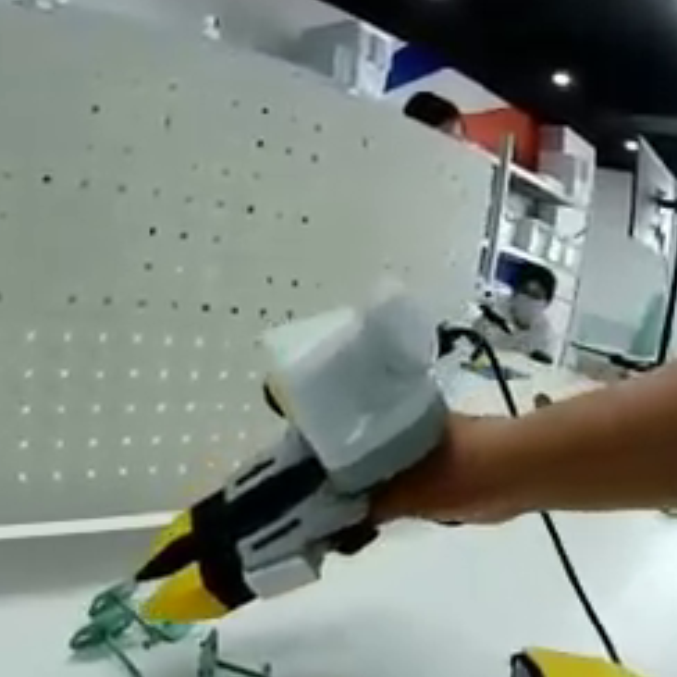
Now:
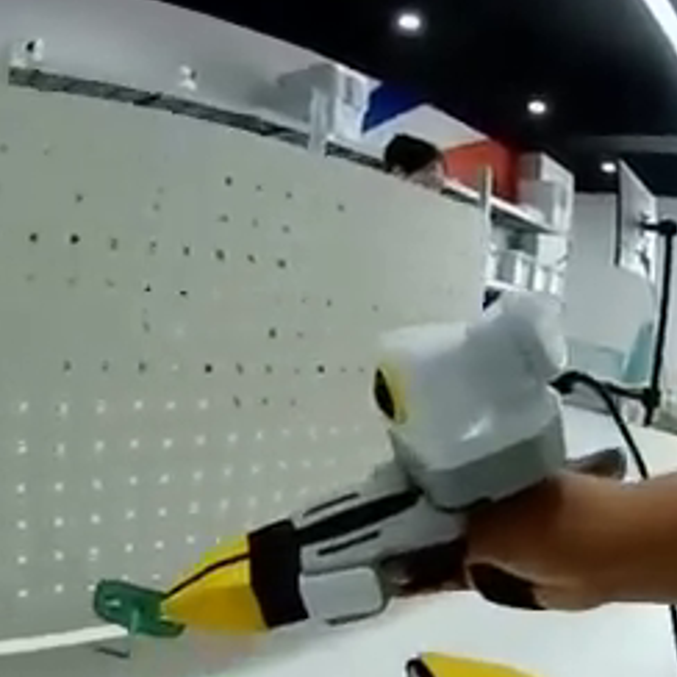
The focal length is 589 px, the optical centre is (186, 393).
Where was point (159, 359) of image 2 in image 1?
[160, 297]
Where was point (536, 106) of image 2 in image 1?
[561, 78]
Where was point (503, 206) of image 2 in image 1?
[523, 174]
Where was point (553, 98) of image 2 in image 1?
[578, 72]
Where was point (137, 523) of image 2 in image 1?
[132, 449]
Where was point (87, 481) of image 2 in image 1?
[87, 406]
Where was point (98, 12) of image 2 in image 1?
out of view
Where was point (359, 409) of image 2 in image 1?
hidden
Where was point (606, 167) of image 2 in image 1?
[629, 145]
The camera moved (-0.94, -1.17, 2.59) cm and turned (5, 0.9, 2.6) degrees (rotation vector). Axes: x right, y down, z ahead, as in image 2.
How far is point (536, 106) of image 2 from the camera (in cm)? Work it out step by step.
Match in image 1: (561, 78)
Lens distortion: too large to triangulate
Depth ≈ 351.0 cm
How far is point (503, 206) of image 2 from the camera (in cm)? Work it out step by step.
Match in image 1: (523, 174)
Lens distortion: too large to triangulate
Depth ≈ 352.3 cm
